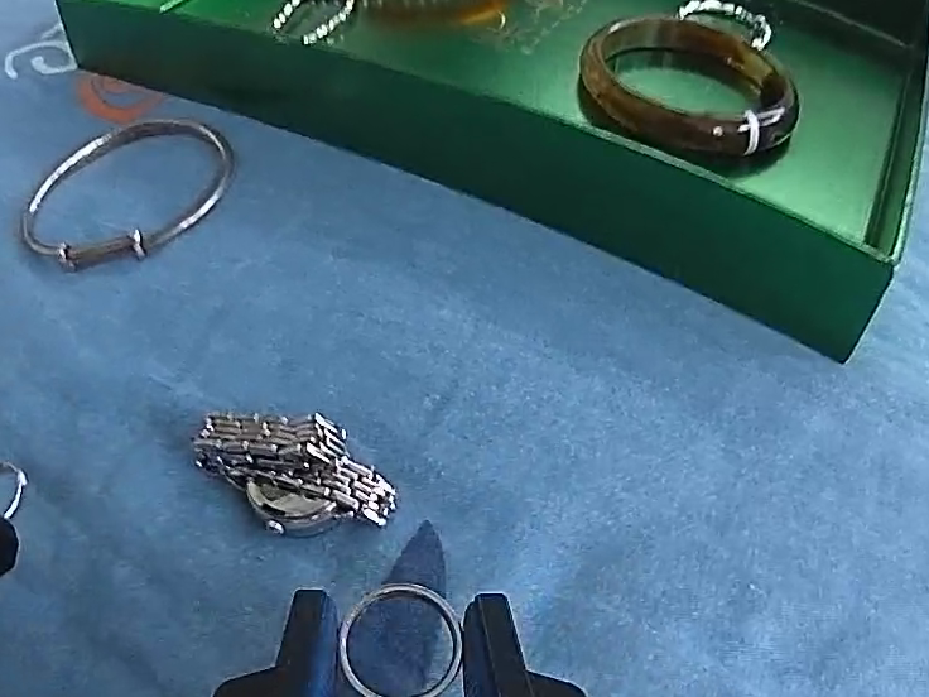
Is the horizontal gap from the silver watch at (295, 477) to the left edge bigger than half the image width?
Answer:
no
Starting from the middle of the photo, should the arm slide left or right to avoid the silver watch at (295, 477)?
Answer:
right
